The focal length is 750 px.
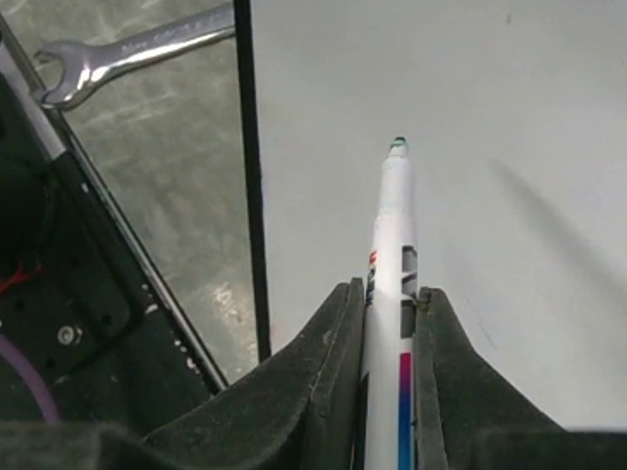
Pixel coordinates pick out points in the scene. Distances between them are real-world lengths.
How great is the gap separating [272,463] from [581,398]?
8.15 inches

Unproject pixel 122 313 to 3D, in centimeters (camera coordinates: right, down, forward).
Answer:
(-10.2, 4.2, 42.8)

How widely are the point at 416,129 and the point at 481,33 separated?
0.037 m

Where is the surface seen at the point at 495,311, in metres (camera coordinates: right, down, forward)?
(0.061, 0.026, 0.244)

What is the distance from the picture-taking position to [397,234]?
0.155 metres

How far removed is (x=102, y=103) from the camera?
472mm

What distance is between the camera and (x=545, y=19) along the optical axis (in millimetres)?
198

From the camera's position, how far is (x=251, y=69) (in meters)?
0.242

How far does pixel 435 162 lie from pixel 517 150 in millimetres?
27

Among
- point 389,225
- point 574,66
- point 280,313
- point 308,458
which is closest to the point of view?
point 308,458

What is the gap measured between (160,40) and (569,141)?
31.4 cm

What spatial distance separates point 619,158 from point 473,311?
0.237 feet

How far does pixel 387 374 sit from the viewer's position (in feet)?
0.396

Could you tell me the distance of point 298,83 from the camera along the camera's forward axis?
23.8cm

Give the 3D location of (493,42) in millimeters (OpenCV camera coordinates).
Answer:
(52, -55, 207)

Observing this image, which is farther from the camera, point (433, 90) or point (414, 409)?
point (433, 90)

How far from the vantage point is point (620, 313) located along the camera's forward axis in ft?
0.742

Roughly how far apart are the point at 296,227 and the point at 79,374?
22.4 centimetres

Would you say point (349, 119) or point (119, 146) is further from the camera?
point (119, 146)

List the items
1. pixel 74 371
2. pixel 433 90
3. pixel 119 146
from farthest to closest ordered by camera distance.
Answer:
1. pixel 119 146
2. pixel 74 371
3. pixel 433 90

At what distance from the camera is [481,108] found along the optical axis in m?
0.217

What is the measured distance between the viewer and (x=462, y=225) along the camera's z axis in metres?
0.237

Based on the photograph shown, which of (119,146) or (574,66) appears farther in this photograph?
(119,146)
